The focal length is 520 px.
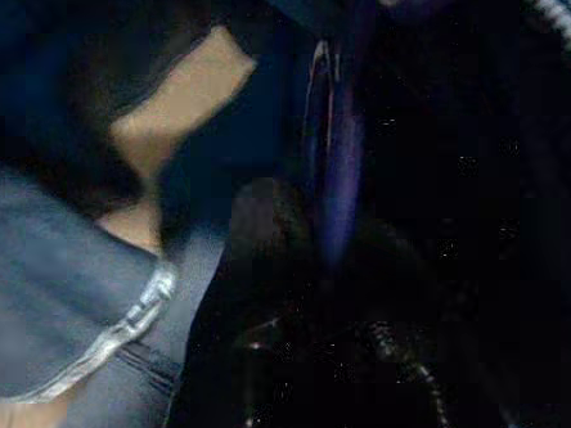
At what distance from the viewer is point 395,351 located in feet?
0.192

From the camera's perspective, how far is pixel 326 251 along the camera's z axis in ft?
0.225

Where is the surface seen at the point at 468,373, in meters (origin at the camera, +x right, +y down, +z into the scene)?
(0.020, 0.017, 0.058)

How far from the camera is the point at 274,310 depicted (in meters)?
0.060

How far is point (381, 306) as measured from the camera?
0.063 metres

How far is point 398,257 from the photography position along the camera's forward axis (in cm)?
6.8

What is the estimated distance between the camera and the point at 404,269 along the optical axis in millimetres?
67

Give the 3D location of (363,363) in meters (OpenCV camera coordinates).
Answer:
(0.009, 0.017, 0.060)

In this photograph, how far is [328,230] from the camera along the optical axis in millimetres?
69

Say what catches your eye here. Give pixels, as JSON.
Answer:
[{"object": "purple hanger", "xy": [342, 126]}]

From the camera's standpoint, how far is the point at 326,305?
0.211 feet
